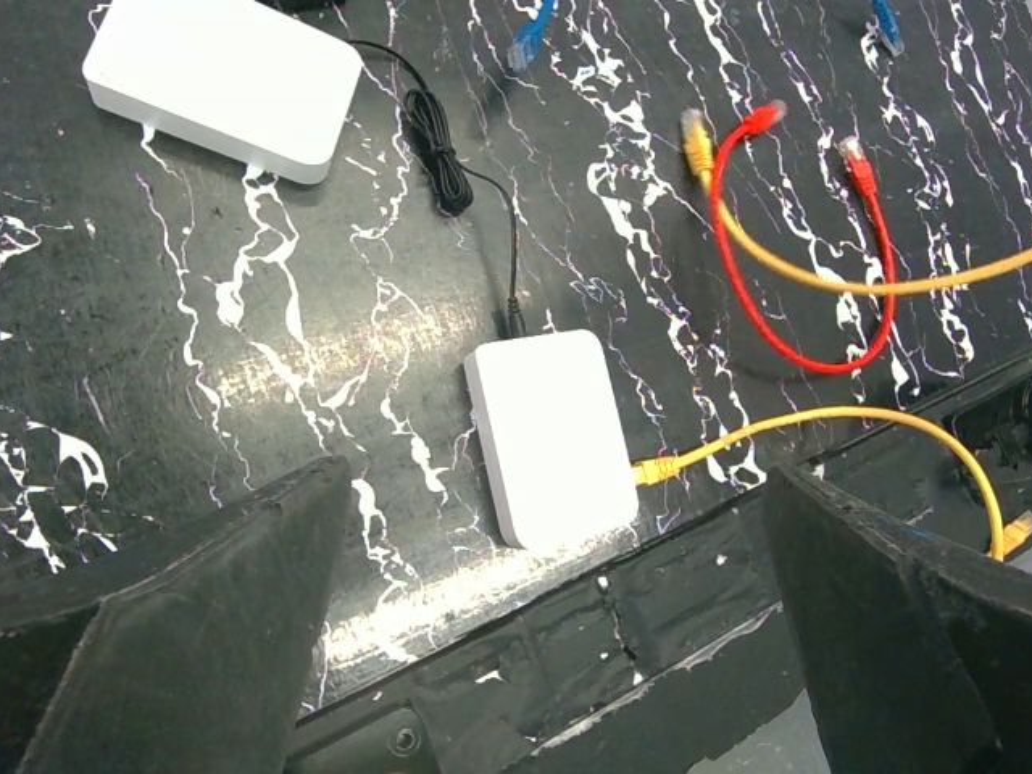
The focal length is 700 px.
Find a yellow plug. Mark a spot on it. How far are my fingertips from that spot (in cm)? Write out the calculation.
Where the fingertips would meet: at (553, 477), depth ~ 14.9 cm
Yellow plug: at (699, 145), depth ~ 43.8 cm
Ahead = object depth - fingertip depth = 43.8 - 14.9 = 28.9 cm
Right of the fingertips ~ 8.7 cm
Down from the fingertips ~ -17.4 cm
Distance = sqrt(ahead**2 + right**2 + down**2) = sqrt(28.9**2 + 8.7**2 + (-17.4)**2) = 34.8 cm
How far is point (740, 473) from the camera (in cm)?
42.0
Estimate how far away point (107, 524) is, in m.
0.28
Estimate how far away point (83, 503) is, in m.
0.28
